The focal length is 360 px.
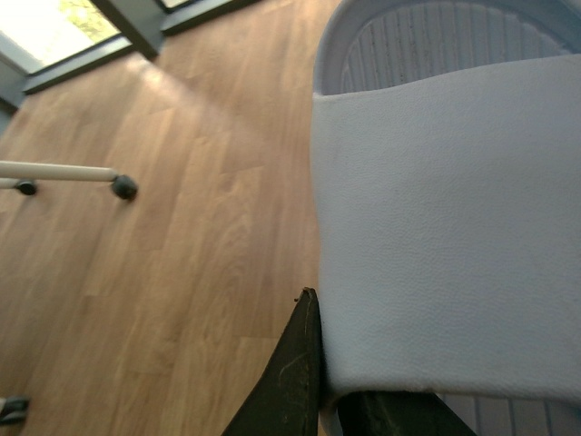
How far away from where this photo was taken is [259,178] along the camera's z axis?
2.362ft

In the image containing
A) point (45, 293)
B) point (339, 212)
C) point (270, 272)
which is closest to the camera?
point (339, 212)

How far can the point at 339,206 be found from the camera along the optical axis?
8.2cm

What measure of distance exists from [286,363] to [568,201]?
59 mm

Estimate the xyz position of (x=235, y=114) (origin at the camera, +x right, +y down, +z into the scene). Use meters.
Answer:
(-0.129, -0.256, 0.856)

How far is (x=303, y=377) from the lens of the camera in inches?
2.52

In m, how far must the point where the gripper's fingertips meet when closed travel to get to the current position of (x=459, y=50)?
0.089

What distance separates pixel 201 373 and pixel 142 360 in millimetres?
153

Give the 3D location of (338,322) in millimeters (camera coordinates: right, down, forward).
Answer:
(10, 21, 75)

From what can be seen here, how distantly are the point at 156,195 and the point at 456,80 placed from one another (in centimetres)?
84.9

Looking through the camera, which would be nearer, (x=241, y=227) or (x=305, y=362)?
(x=305, y=362)

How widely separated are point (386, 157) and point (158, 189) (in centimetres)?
85.3

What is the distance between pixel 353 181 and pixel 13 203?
152.3 cm

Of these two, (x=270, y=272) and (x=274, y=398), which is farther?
(x=270, y=272)

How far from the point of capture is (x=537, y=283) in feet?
0.197

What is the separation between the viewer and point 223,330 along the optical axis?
1.975 feet

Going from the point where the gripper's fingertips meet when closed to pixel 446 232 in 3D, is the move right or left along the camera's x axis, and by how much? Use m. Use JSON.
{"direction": "right", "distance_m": 0.020}

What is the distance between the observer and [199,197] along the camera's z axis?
30.66 inches

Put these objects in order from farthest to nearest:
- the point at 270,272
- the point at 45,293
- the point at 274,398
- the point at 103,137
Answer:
1. the point at 103,137
2. the point at 45,293
3. the point at 270,272
4. the point at 274,398

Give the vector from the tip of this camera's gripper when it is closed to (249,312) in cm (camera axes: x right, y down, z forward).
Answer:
(-7.6, 12.6, 49.3)

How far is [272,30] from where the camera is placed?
0.954m

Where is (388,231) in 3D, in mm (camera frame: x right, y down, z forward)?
(19, 2, 71)

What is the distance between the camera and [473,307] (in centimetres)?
6.1

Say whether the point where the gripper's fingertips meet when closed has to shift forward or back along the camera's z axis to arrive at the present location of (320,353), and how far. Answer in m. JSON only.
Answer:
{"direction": "back", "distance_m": 0.031}

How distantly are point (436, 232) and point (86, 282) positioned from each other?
0.945 m

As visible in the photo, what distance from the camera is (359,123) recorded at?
0.287 ft

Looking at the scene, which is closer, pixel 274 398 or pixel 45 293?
pixel 274 398
